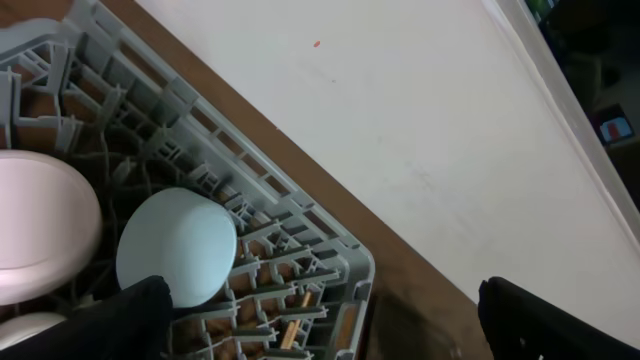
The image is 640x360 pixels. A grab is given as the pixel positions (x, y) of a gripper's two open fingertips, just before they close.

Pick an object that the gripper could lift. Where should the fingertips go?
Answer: [[254, 320], [268, 349]]

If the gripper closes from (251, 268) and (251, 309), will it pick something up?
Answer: No

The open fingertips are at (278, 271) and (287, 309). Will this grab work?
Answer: Yes

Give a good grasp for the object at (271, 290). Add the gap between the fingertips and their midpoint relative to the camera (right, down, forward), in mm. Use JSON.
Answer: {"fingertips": [[277, 310], [283, 272]], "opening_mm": 52, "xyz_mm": [-57, 150, 442]}

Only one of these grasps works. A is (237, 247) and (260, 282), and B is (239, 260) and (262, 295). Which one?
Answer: A

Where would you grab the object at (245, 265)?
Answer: [[241, 252], [257, 276]]

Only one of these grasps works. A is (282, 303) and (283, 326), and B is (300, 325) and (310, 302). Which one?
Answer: B

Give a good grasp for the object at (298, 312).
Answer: [[304, 302], [305, 324]]

